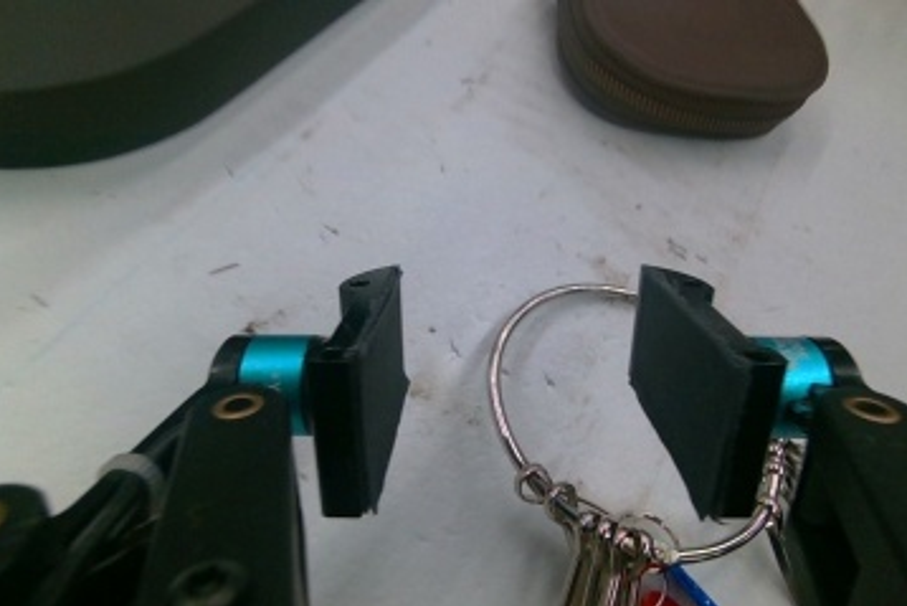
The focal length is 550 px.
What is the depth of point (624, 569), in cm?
13.3
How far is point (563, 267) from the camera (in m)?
0.187
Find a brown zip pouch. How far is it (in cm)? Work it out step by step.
Position in the image: (705, 69)
Edges: (566, 68), (827, 68)
Apparent span = 827 − 566 = 261 px
True span ≈ 10.3 cm
Distance from the camera = focal length × true span ÷ apparent span = 550 × 10.3 ÷ 261 = 21.7 cm
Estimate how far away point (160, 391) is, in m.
0.147
